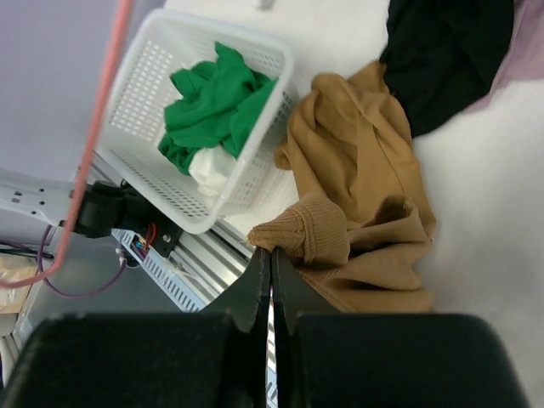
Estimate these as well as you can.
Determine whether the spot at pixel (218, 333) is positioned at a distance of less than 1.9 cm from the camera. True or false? False.
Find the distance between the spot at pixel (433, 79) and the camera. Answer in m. 0.363 m.
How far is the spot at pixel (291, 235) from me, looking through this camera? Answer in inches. 5.6 in.
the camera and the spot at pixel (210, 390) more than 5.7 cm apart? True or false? False.
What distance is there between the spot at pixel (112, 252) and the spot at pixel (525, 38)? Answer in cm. 73.1 cm.
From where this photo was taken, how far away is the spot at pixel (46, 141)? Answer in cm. 72.9 cm.
